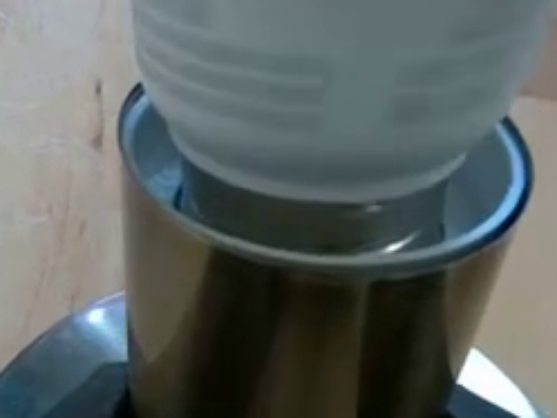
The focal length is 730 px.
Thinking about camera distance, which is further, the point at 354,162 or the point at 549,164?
the point at 549,164

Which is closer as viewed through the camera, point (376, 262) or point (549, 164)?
point (376, 262)

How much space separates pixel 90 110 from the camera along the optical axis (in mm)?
212

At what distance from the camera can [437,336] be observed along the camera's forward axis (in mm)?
69

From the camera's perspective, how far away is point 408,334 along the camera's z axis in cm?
6.6

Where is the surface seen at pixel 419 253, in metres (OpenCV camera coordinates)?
(0.012, 0.004, 0.063)

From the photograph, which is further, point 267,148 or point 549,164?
point 549,164

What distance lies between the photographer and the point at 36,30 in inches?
8.76

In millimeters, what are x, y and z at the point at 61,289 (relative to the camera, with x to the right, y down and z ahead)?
(-57, 21, 185)

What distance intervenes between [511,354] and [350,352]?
0.469 feet

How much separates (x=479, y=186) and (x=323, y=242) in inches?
0.63

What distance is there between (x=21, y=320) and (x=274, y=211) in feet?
0.454

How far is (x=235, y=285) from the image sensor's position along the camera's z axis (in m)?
0.063

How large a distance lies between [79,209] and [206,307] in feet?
0.459

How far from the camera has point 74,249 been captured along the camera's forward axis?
0.191m

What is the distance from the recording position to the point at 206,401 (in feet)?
0.235

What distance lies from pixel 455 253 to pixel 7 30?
19.5cm

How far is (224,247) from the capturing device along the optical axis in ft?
0.201

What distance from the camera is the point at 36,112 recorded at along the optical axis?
209 millimetres

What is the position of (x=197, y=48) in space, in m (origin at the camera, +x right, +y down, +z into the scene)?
(-0.006, -0.012, 0.055)
